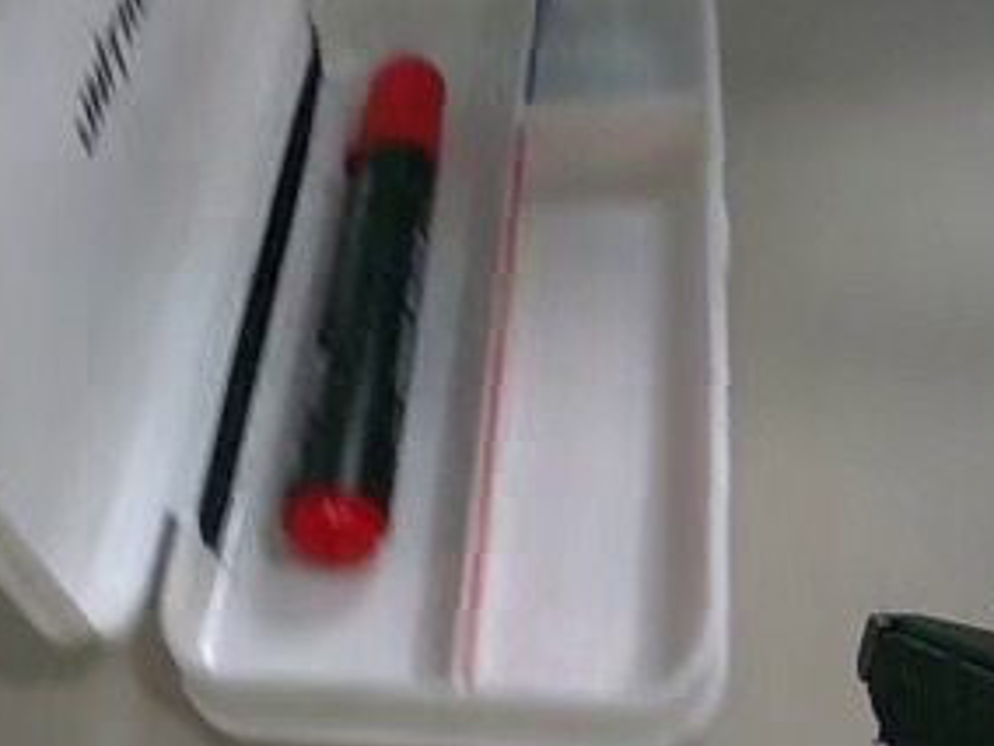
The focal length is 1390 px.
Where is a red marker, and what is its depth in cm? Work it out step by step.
Position in the image: (355, 429)
Edges: (328, 303), (414, 317)
Span in pixels = sqrt((414 - 328)**2 + (317 - 303)**2) = 87 px
Actual span ~ 1.4 cm
Distance = focal length * actual span / span in pixels = 1390 * 1.4 / 87 = 22.4 cm
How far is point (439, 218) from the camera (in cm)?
24.9
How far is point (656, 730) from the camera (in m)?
0.187
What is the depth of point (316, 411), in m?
0.211
